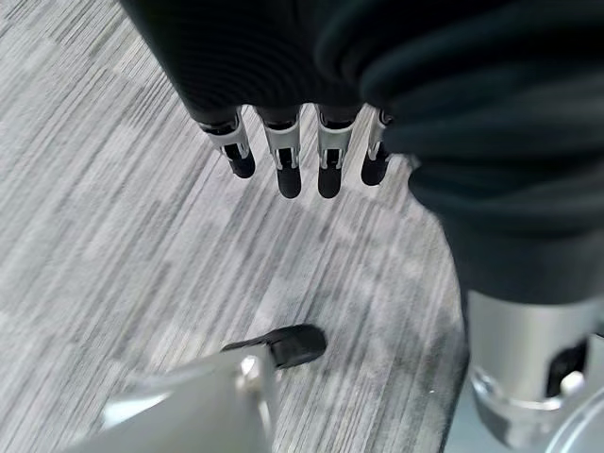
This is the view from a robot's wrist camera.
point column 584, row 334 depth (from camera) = 0.069 m
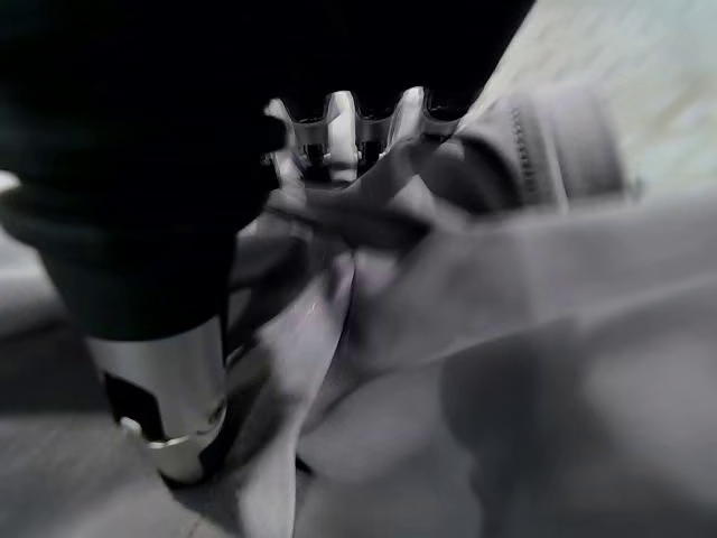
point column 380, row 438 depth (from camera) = 0.101 m
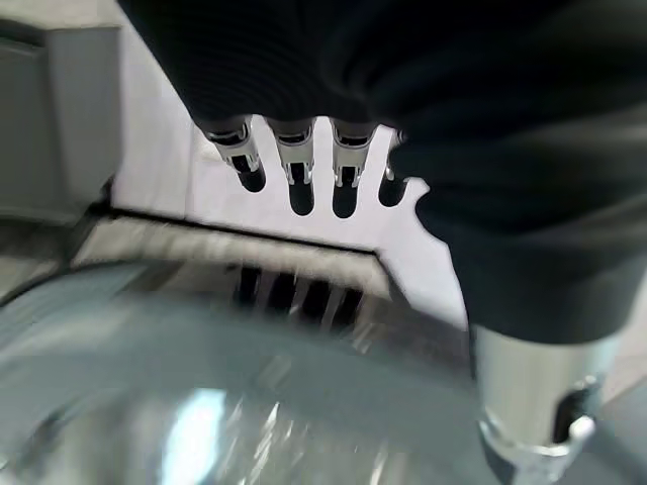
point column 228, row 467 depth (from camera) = 0.159 m
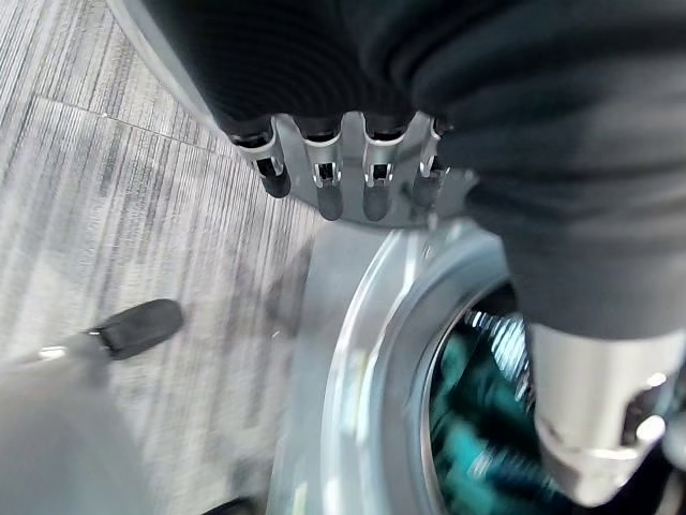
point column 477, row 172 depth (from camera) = 0.065 m
